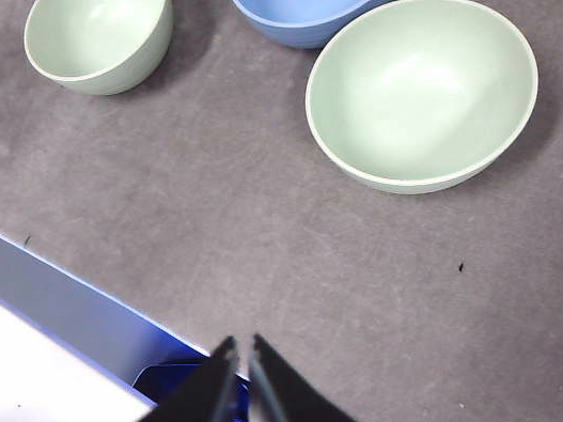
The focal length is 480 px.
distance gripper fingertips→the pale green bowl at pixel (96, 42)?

Approximately 16.6 inches.

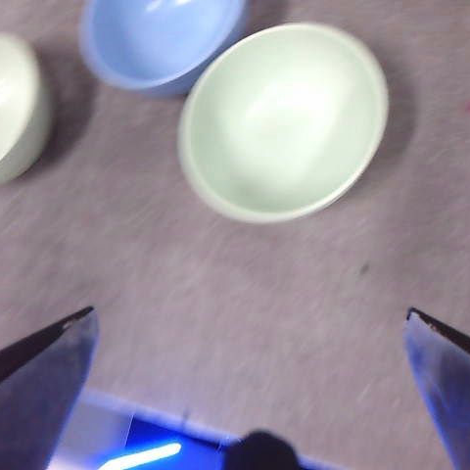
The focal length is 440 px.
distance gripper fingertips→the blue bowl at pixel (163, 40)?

Approximately 13.4 inches.

